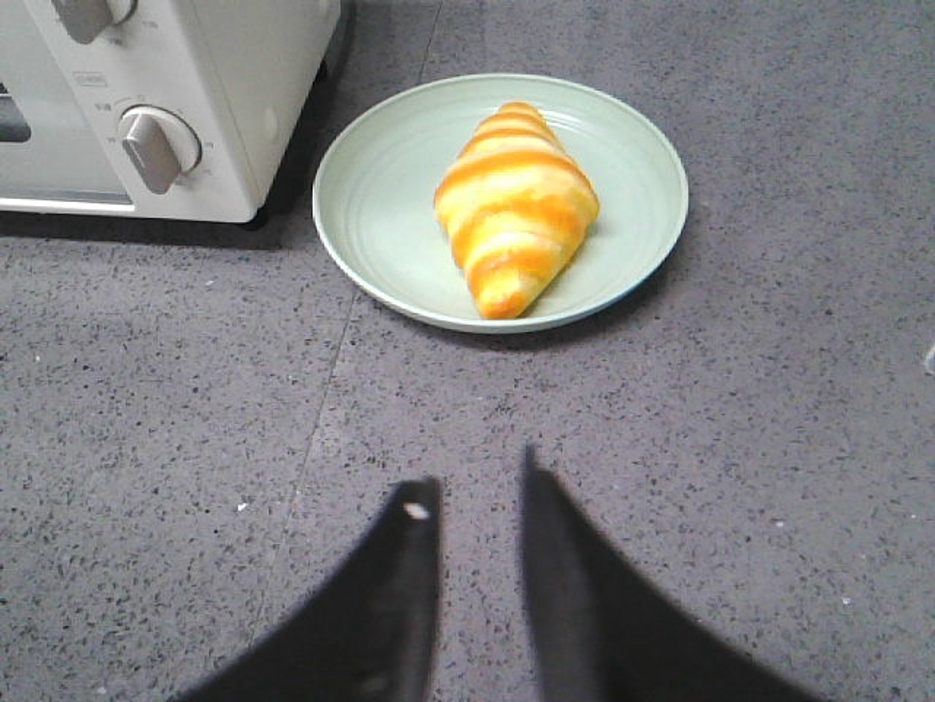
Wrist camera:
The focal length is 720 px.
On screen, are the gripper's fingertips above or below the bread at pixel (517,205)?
The gripper's fingertips appear below the bread at pixel (517,205) in the image.

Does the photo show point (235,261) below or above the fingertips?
Point (235,261) appears above the fingertips in the photo.

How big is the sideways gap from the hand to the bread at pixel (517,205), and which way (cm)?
From here, 2.1cm right.

